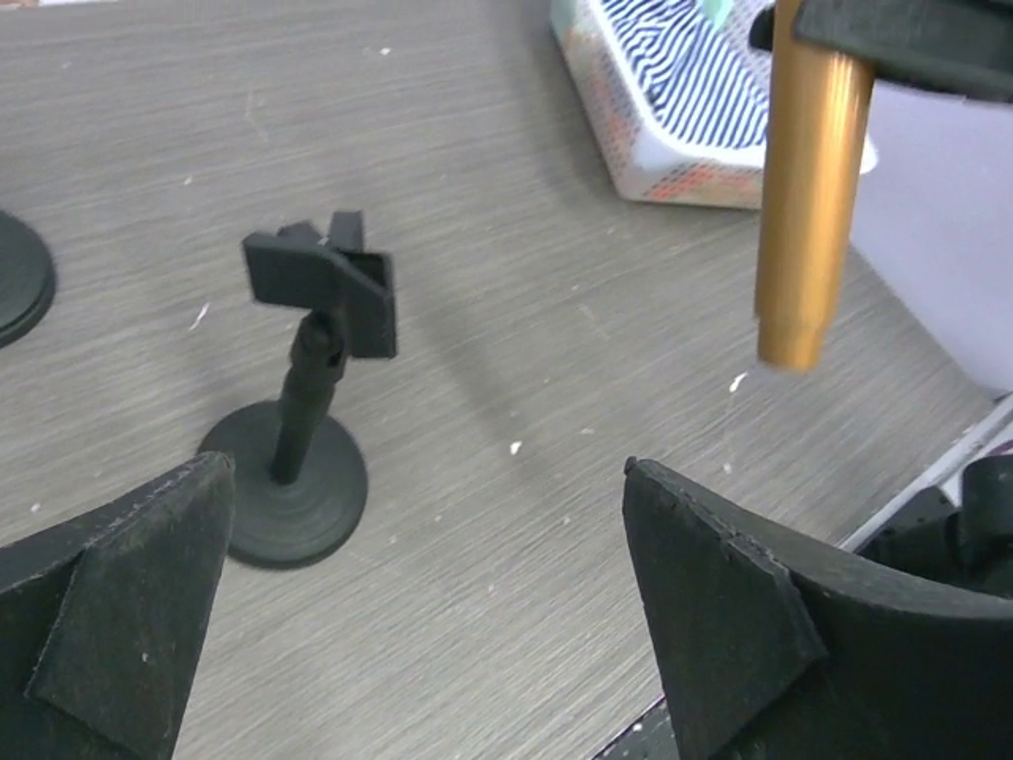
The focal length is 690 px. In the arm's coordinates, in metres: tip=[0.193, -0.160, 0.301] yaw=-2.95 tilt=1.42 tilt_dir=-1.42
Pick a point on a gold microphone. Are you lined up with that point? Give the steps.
Gold microphone: pixel (822, 78)
Spot straight below the gripper: (282, 666)
Offset right in the picture ≈ 0.125 m
Offset up in the picture ≈ 0.143 m
Picture right, in the arm's axes = (cos(yaw), sin(yaw)) = (cos(-2.95), sin(-2.95)) = (-0.982, -0.190)
Picture up, in the arm's axes = (-sin(yaw), cos(yaw)) = (0.190, -0.982)
Move = offset right × picture right + offset up × picture up = 0.125 × (-0.982, -0.190) + 0.143 × (0.190, -0.982) = (-0.096, -0.164) m
Goal = tip + move = (0.193, -0.160) + (-0.096, -0.164) = (0.097, -0.324) m
Distance to move = √((-0.096)² + (-0.164)²) = 0.190 m
Lined up (within 0.02 m)? 0.190 ≥ 0.02, so no
